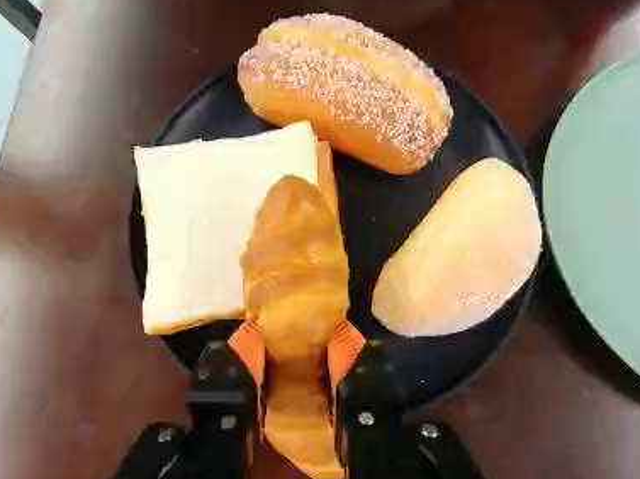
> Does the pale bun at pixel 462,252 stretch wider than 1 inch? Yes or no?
yes
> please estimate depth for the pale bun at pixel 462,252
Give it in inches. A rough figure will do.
around 8 inches
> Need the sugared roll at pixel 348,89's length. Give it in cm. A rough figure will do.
around 13 centimeters
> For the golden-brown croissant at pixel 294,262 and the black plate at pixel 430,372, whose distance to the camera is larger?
the black plate
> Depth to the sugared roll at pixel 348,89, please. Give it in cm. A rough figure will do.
around 23 centimeters
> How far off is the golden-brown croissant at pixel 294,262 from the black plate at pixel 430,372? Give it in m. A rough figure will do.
around 0.12 meters
